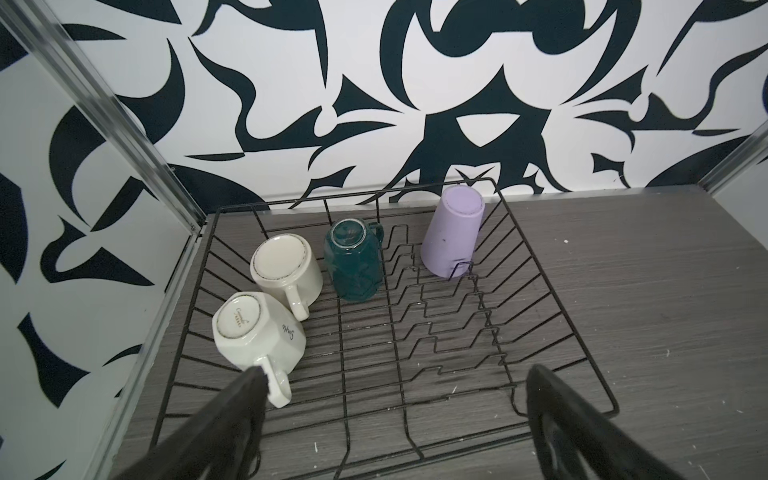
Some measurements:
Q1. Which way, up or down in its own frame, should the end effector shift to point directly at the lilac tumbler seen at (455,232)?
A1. down

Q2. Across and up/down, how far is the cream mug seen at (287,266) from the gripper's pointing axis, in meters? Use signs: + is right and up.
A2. [-0.138, -0.110]

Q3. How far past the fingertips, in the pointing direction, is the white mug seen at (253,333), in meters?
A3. 0.136

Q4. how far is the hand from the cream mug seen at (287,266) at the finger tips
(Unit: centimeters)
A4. 29.2

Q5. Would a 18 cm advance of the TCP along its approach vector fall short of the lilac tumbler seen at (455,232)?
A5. Yep.

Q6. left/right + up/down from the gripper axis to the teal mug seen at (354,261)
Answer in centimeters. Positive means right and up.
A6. [-4.8, -10.2]

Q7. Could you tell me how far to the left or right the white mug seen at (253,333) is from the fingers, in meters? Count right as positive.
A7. -0.140

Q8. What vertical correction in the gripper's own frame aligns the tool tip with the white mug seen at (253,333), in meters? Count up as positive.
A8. -0.122

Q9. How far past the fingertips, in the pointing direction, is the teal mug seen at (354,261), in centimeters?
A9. 23.1

